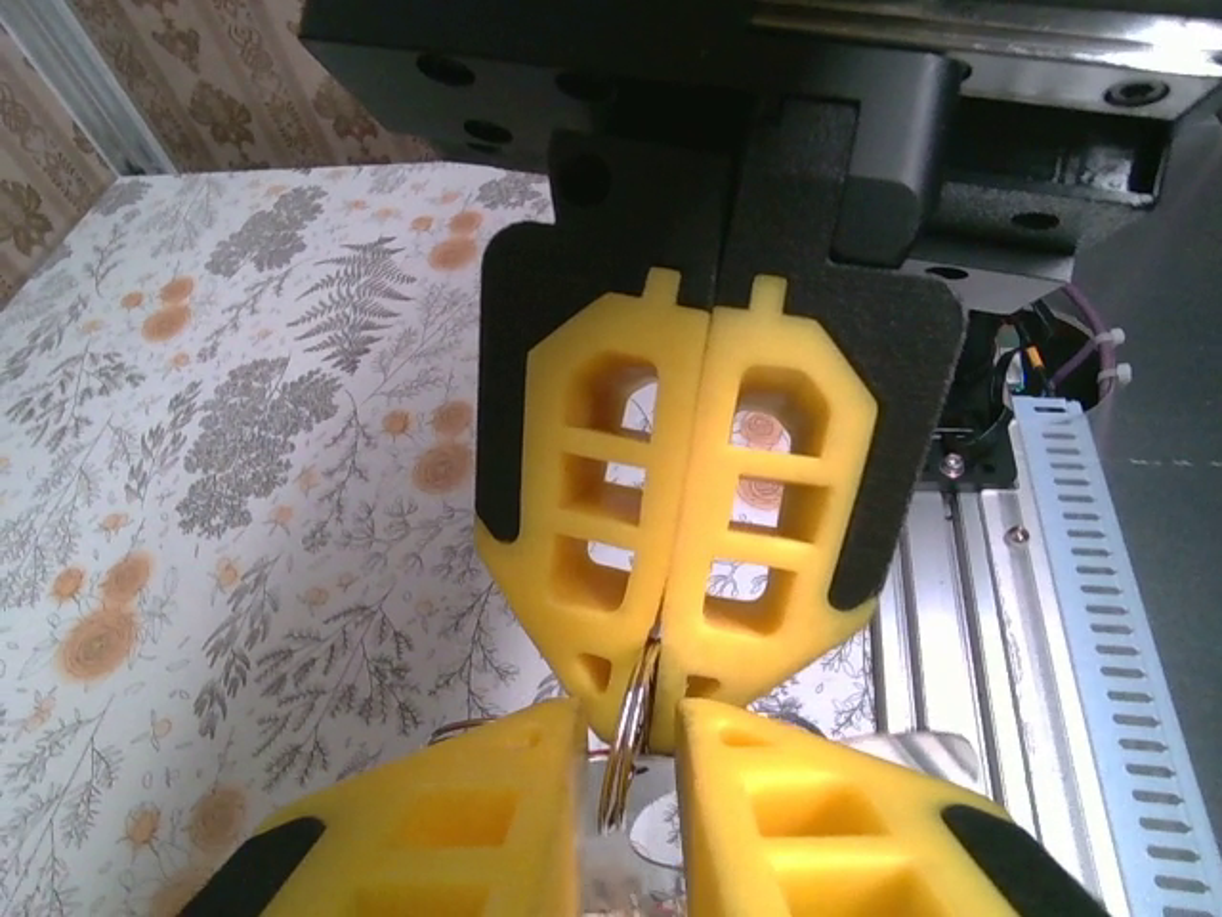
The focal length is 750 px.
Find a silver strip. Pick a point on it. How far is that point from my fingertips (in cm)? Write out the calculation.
Where the fingertips would meet: at (631, 732), depth ≈ 9.4 cm
Silver strip: at (104, 109), depth ≈ 75.0 cm
Forward = object depth − fingertip depth = 75.0 − 9.4 = 65.6 cm
Right of the fingertips ≈ -52.5 cm
Down from the fingertips ≈ -39.1 cm
Straight-line distance = √(forward² + right² + down²) = √(65.6² + (-52.5)² + (-39.1)²) = 92.7 cm
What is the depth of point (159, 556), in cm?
46.0
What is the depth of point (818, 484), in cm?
8.7
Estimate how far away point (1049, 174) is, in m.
0.09
